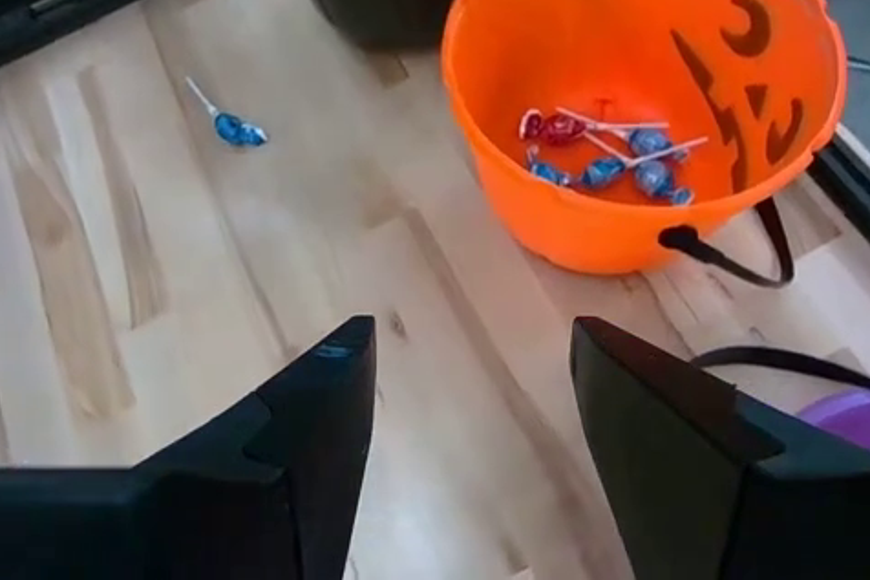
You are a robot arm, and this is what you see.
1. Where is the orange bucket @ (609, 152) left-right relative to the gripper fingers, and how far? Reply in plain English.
The left/right displacement of the orange bucket @ (609, 152) relative to the tool tip is 105 mm to the right.
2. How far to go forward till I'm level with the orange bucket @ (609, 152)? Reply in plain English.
The orange bucket @ (609, 152) lies ahead of the gripper tips, along the gripper axis, by 292 mm.
